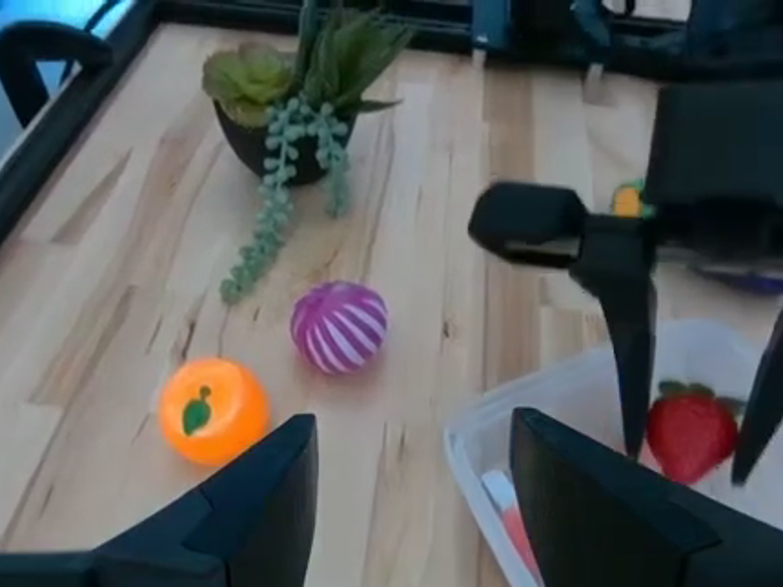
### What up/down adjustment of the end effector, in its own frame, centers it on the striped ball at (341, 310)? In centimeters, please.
4.0 cm down

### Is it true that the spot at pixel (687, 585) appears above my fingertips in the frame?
no

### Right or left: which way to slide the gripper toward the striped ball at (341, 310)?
left

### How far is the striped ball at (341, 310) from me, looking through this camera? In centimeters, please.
31.6 cm

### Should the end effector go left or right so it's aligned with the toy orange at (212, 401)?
left

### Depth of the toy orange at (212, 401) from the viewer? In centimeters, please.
28.2 cm

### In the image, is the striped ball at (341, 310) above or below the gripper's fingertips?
above

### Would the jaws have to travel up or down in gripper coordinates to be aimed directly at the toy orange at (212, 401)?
down

